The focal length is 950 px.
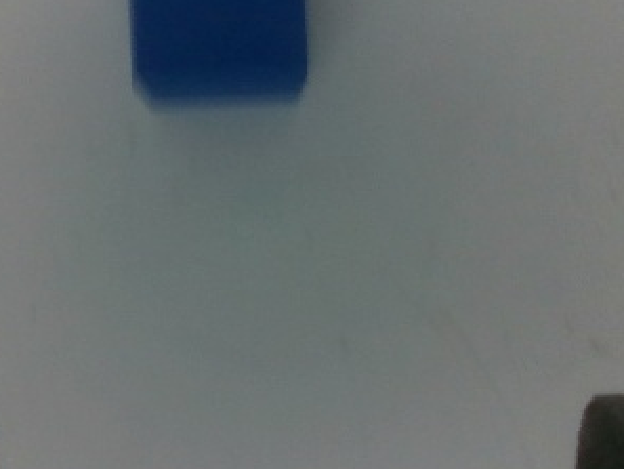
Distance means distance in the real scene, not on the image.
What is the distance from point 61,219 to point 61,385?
56 mm

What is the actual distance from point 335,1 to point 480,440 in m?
0.155

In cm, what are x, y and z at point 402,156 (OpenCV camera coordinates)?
(3.0, -2.6, 32.1)

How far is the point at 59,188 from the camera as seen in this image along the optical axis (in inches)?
12.34

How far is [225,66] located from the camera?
0.270 m

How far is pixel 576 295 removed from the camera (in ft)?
1.062

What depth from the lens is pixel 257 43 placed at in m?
0.270

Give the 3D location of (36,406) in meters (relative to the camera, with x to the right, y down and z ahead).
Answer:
(-0.092, 0.058, 0.313)

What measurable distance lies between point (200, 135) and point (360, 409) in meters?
0.106

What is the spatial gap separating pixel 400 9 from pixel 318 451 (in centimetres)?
15.0

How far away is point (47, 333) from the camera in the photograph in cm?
31.3

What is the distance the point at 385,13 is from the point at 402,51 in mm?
14

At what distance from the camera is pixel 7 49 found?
0.312 meters

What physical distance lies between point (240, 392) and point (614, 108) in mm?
157

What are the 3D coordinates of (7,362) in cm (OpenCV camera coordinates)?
(-10.2, 4.3, 31.3)

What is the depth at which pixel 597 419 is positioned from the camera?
11.4 cm

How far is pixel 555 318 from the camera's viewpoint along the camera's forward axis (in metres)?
0.323

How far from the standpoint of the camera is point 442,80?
1.055 ft
